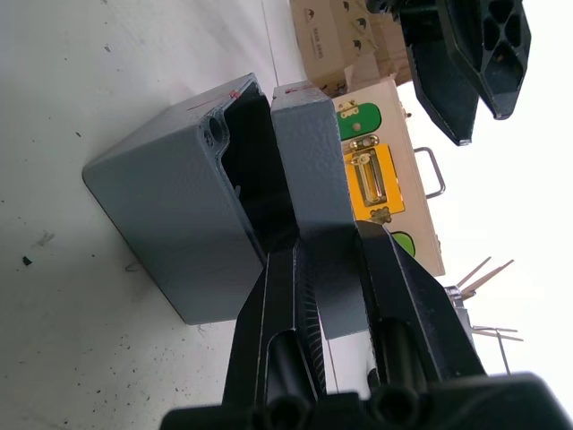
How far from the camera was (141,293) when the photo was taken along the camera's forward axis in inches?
4.47

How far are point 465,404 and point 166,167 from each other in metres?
0.085

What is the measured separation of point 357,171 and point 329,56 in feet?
0.592

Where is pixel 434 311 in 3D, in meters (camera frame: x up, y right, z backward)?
(-0.018, 0.026, -0.064)

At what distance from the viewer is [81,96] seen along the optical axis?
108 mm

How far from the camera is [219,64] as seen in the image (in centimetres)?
21.5

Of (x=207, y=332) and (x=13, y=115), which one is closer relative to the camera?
(x=13, y=115)

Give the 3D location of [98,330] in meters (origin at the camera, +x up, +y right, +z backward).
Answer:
(-0.032, -0.052, -0.095)

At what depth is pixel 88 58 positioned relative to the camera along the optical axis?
4.48 inches

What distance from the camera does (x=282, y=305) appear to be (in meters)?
0.069

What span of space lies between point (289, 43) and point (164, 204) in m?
0.387

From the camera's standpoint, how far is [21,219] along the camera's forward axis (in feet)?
0.270

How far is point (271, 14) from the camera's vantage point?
0.364 meters

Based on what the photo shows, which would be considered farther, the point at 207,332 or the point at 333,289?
the point at 207,332

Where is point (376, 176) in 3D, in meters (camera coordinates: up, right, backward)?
(0.050, 0.119, -0.484)

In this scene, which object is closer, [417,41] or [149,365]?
[149,365]

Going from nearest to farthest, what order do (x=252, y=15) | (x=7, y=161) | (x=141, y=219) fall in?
(x=7, y=161), (x=141, y=219), (x=252, y=15)

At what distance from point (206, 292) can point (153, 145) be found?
52 mm

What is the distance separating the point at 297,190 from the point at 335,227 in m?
0.014

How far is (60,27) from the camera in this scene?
0.346 ft

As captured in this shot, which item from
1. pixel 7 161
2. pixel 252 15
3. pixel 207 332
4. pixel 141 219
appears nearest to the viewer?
pixel 7 161

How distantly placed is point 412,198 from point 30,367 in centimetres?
45.9

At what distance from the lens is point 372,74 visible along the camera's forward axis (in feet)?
1.914
